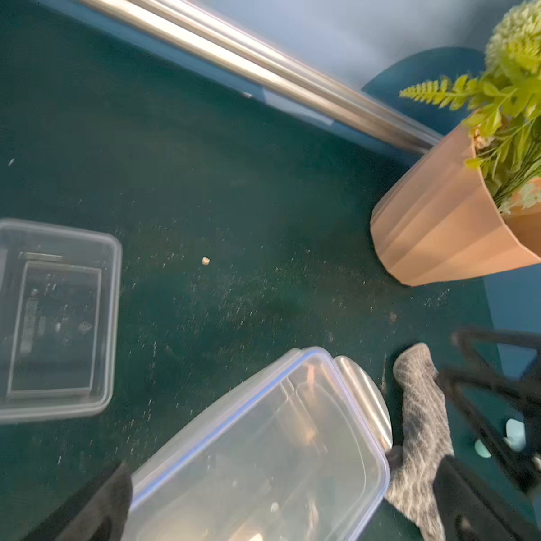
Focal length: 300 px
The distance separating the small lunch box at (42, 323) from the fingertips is 25.8 centimeters.
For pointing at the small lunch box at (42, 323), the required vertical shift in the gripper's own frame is down.
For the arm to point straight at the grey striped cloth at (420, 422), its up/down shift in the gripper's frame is 22.5 centimeters down.
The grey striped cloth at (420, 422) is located 35.2 centimeters from the end effector's fingertips.
